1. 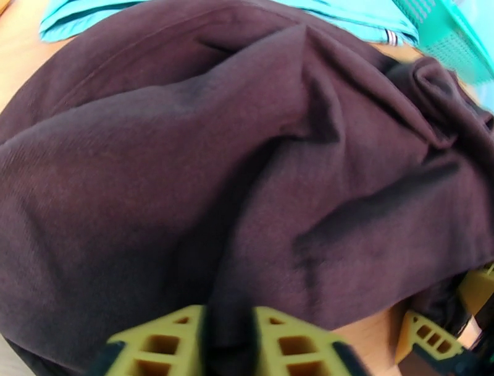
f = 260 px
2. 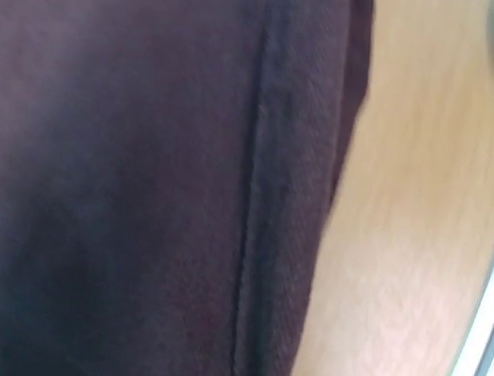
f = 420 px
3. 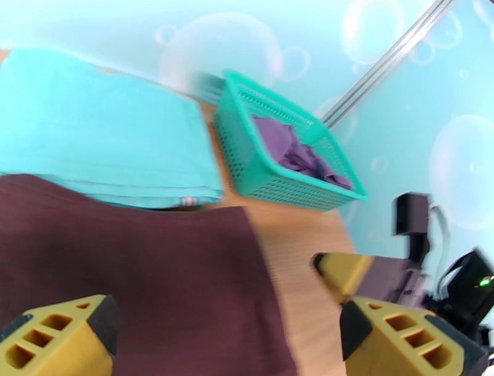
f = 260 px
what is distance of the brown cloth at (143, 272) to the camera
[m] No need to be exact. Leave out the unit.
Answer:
0.23
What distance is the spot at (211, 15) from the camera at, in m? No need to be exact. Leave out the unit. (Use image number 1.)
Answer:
0.12
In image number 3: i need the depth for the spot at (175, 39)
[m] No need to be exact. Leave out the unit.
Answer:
0.45
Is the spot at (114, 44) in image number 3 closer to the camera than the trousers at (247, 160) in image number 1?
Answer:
no
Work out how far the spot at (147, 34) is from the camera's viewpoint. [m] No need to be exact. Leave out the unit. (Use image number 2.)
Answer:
0.17
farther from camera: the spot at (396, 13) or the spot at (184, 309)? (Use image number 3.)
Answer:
spot at (396, 13)
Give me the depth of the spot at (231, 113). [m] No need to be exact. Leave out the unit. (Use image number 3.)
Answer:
0.43
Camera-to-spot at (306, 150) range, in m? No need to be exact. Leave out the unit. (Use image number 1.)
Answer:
0.12
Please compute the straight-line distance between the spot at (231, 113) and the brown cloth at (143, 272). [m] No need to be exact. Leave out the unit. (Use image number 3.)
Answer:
0.31
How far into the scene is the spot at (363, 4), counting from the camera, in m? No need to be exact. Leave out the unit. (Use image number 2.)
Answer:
0.17
